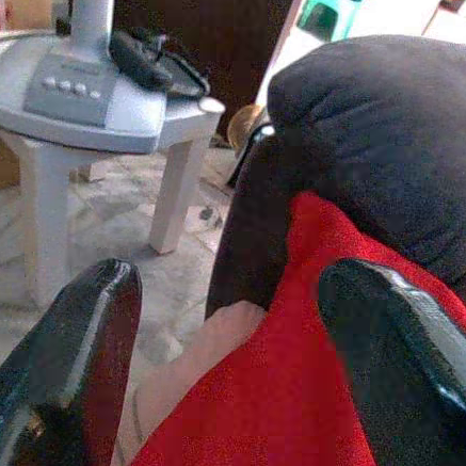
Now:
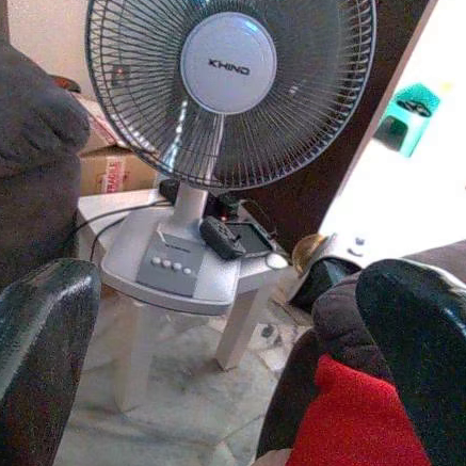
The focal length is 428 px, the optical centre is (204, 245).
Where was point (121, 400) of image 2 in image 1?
[35, 291]
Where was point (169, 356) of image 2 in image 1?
[92, 244]
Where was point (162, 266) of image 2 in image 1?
[59, 88]
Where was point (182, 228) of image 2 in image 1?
[86, 51]
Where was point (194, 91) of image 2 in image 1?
out of view
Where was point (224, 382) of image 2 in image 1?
[161, 267]
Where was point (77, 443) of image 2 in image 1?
out of view
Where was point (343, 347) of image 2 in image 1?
[316, 122]
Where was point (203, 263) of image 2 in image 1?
[116, 88]
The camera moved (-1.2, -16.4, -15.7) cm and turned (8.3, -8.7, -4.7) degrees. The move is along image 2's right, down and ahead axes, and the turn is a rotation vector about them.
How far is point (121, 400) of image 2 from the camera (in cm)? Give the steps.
Same point in image 1: (35, 291)
Lens distortion: small
Corrected for the turn = (35, 291) rotated by (-8.3, 8.7, 4.7) degrees = (98, 340)
Disparity in y = 340 - 400 = -60 px
Pixels from centre = 340 - 245 = 95 px
Depth = (focal length * move down - pixels from centre * move ahead) / disparity = (428 * (-16.4) - 95 * (-15.7)) / (-60) = (-7019.2 - (-1491.5)) / (-60) = -5527.7 / (-60) = 92.1 cm
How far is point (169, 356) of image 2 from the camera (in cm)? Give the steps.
Same point in image 1: (92, 244)
Lens distortion: small
Corrected for the turn = (92, 244) rotated by (-8.3, 8.7, 4.7) degrees = (157, 299)
Disparity in y = 299 - 356 = -57 px
Pixels from centre = 299 - 245 = 54 px
Depth = (focal length * move down - pixels from centre * move ahead) / disparity = (428 * (-16.4) - 54 * (-15.7)) / (-57) = (-7019.2 - (-847.8)) / (-57) = -6171.4 / (-57) = 108.3 cm
